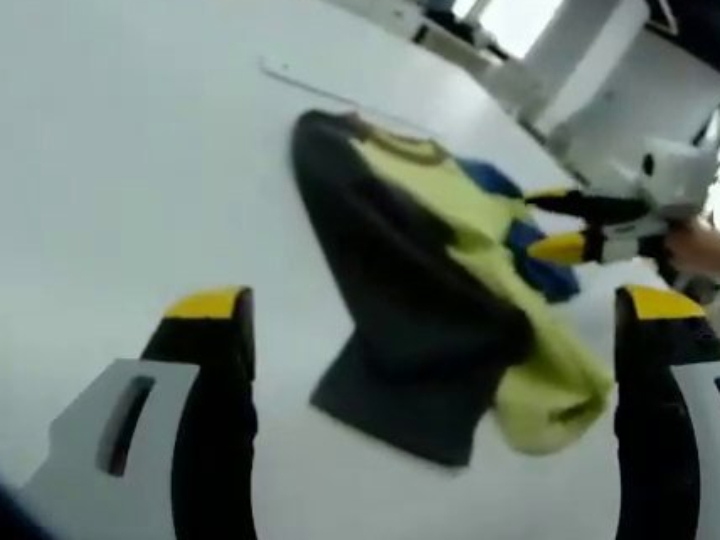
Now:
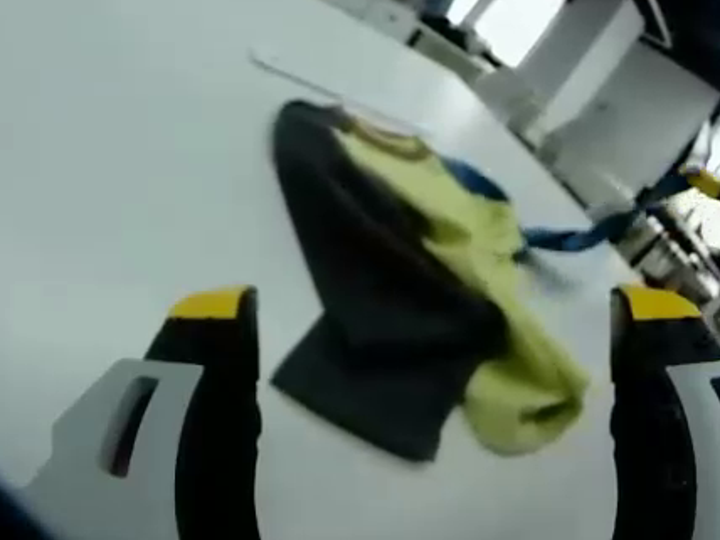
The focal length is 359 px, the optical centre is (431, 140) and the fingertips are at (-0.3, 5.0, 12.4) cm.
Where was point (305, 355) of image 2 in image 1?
[340, 373]
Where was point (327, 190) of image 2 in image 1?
[349, 203]
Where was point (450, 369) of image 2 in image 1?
[478, 376]
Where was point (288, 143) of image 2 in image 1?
[306, 155]
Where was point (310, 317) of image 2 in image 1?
[342, 334]
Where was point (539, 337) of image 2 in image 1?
[562, 339]
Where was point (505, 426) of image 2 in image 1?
[533, 428]
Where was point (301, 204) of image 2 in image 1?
[324, 218]
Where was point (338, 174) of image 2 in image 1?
[359, 185]
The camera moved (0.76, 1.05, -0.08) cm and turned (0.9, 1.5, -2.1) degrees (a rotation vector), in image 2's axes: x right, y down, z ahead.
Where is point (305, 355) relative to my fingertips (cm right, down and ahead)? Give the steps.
Match in image 1: (340, 373)
Lens distortion: too large to triangulate
Estimated depth: about 14.4 cm
Right of the camera: about -6.2 cm
Down from the camera: about 10.5 cm
Offset = (right, down, depth) - fingertips = (-6.2, 10.5, 14.4) - (-0.3, 5.0, 12.4) = (-5.9, 5.5, 2.0) cm
Between the fingers? no
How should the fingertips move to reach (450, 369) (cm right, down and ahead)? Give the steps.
Match in image 1: (478, 376)
Lens distortion: too large to triangulate
Estimated depth: about 17.8 cm
Right of the camera: about 1.1 cm
Down from the camera: about 13.3 cm
Offset = (right, down, depth) - fingertips = (1.1, 13.3, 17.8) - (-0.3, 5.0, 12.4) = (1.4, 8.3, 5.4) cm
Between the fingers? no
